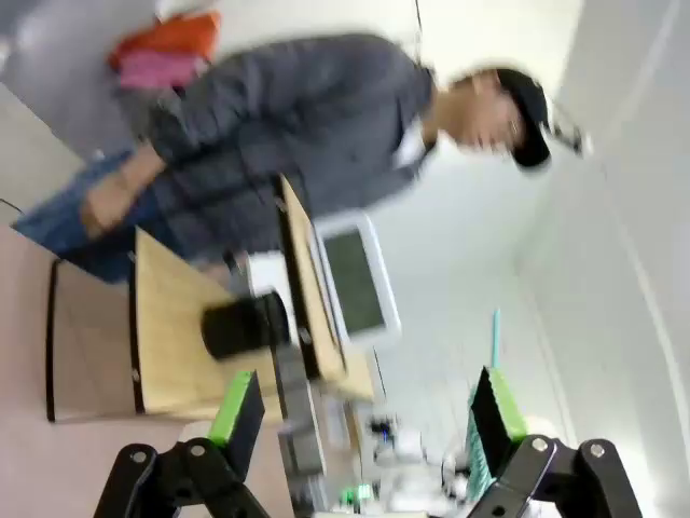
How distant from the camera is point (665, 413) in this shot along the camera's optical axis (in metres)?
1.64

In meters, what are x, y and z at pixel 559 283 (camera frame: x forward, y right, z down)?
(2.916, 1.771, 0.154)

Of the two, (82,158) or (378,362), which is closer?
(82,158)

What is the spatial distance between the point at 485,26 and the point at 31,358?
2.18 m

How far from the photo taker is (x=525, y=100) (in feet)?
2.14

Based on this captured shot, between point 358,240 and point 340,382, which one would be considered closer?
point 340,382

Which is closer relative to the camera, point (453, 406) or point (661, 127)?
point (661, 127)

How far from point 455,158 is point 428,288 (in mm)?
1790

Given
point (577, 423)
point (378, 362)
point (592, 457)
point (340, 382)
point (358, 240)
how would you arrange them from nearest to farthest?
1. point (592, 457)
2. point (340, 382)
3. point (358, 240)
4. point (577, 423)
5. point (378, 362)

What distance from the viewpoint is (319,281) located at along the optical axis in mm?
392

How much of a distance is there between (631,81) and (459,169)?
126.9 cm

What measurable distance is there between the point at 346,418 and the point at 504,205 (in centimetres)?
195.8

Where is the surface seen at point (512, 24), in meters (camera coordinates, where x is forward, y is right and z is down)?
(1.649, 0.876, -1.259)

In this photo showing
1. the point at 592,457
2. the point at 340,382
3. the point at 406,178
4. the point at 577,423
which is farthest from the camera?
the point at 577,423

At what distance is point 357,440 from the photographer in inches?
96.82

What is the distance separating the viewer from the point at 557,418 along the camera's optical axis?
3172 millimetres

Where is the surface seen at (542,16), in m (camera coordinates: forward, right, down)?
(1.594, 1.048, -1.316)

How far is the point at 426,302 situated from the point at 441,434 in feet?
4.31

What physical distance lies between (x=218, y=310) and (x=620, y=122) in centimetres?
215.0

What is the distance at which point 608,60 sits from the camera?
1521 mm

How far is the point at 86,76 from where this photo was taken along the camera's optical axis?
5.093 ft

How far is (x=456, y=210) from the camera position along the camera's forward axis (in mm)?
2870

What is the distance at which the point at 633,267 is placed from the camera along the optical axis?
1848 millimetres
